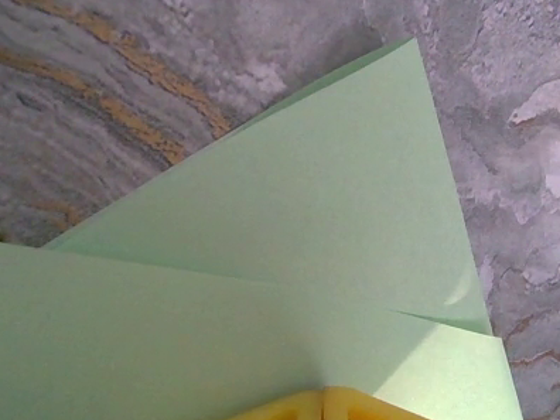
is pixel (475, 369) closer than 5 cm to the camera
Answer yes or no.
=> no
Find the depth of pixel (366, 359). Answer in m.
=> roughly 0.095 m
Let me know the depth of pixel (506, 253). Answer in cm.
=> roughly 11.5 cm
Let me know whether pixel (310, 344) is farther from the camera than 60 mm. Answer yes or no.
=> yes
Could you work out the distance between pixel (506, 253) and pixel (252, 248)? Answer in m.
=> roughly 0.063 m
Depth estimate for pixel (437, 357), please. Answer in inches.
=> roughly 4.3 in
